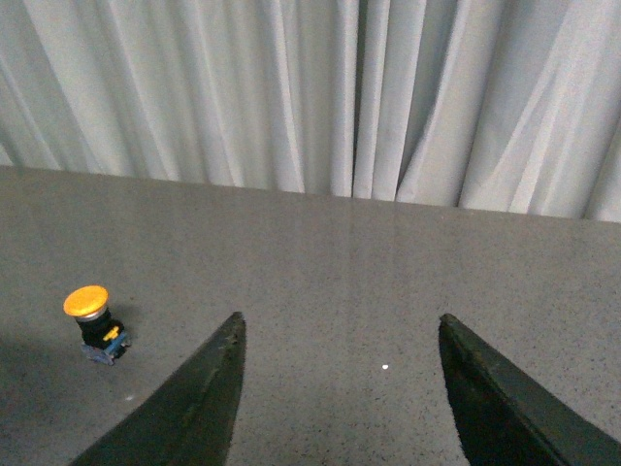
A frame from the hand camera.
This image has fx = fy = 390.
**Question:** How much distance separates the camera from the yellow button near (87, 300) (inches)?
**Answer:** Around 14.0 inches.

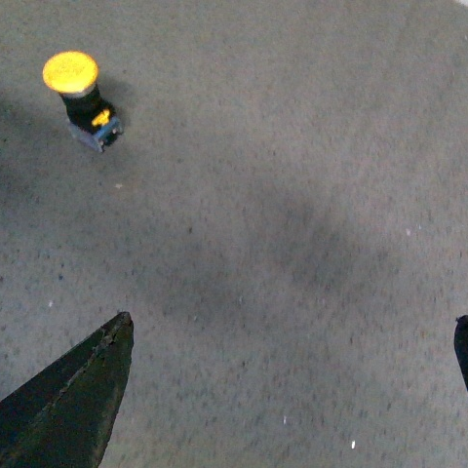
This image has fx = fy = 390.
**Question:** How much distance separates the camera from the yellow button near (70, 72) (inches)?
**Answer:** Around 10.8 inches.

